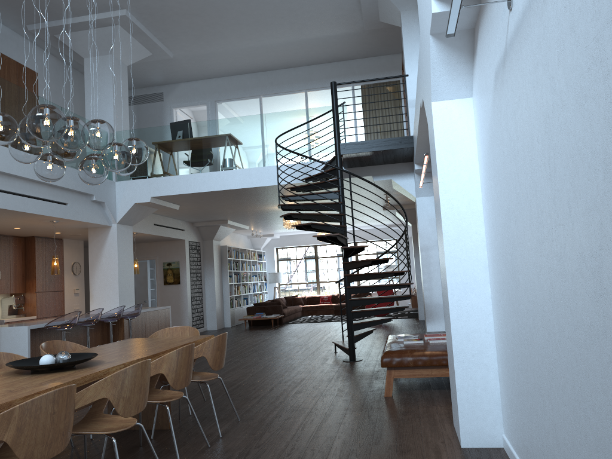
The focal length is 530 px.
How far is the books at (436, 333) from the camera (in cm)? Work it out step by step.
Edge pixels: (426, 332), (445, 333)
Physical span ≈ 25.5 cm
Apparent span = √((445 - 426)² + (333 - 332)²) = 19 px
Depth = focal length × physical span / apparent span = 530 × 25.5 / 19 = 711.3 cm
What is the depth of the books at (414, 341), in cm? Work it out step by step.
Edge pixels: (403, 341), (423, 342)
Physical span ≈ 23.8 cm
Apparent span = √((423 - 403)² + (342 - 341)²) = 20 px
Depth = focal length × physical span / apparent span = 530 × 23.8 / 20 = 630.7 cm
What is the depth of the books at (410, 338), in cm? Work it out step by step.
Edge pixels: (397, 340), (420, 339)
Physical span ≈ 28.5 cm
Apparent span = √((420 - 397)² + (340 - 339)²) = 23 px
Depth = focal length × physical span / apparent span = 530 × 28.5 / 23 = 656.7 cm
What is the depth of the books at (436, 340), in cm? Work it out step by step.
Edge pixels: (427, 341), (446, 340)
Physical span ≈ 21.3 cm
Apparent span = √((446 - 427)² + (341 - 340)²) = 19 px
Depth = focal length × physical span / apparent span = 530 × 21.3 / 19 = 594.2 cm
